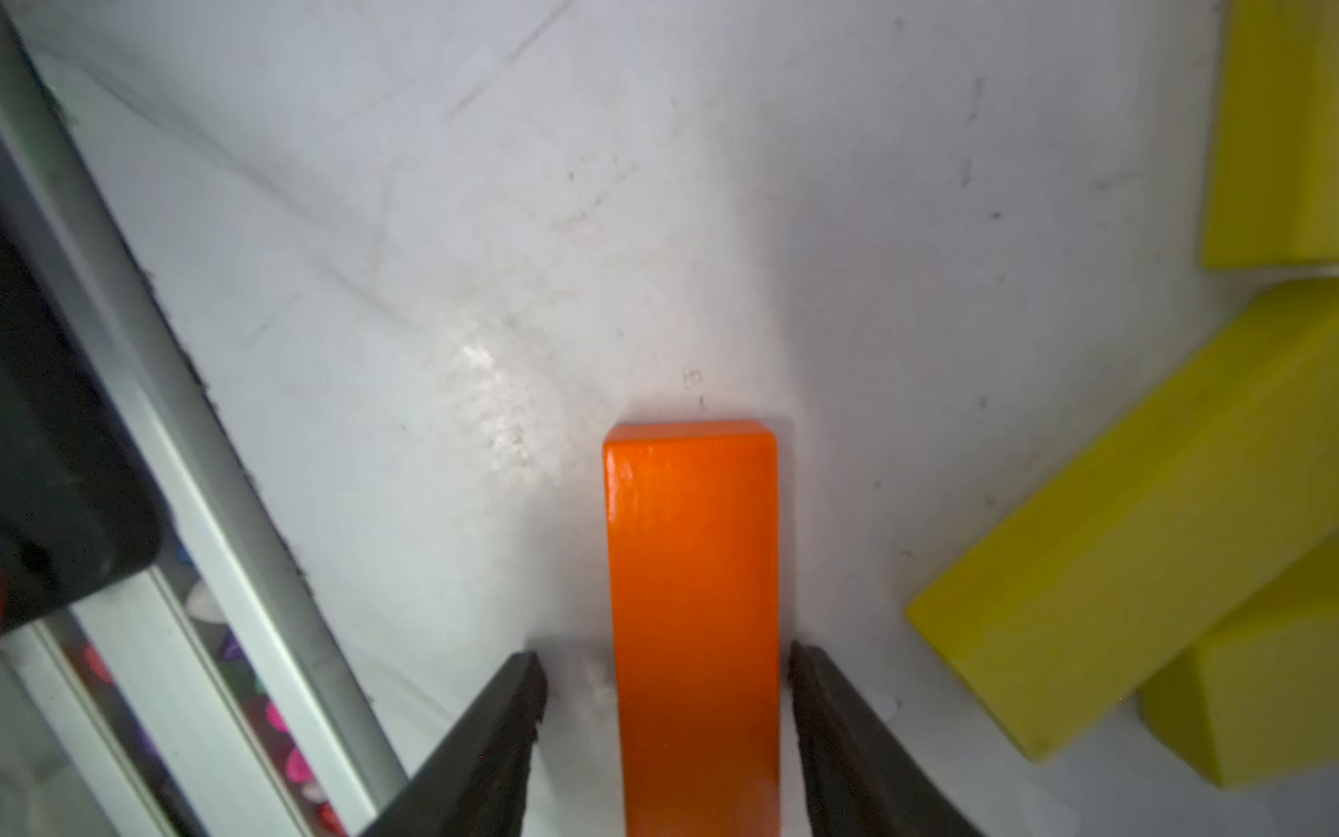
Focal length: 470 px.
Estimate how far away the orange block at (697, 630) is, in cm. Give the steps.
Physical span ≈ 2.8 cm
Edges: (613, 633), (778, 628)
Span in the image = √((778 - 613)² + (633 - 628)²) = 165 px
Distance from the camera = focal length × physical span / span in the image = 470 × 2.8 / 165 = 8.0 cm
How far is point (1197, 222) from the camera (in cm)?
8.4
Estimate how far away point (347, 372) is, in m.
0.09
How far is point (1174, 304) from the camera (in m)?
0.09
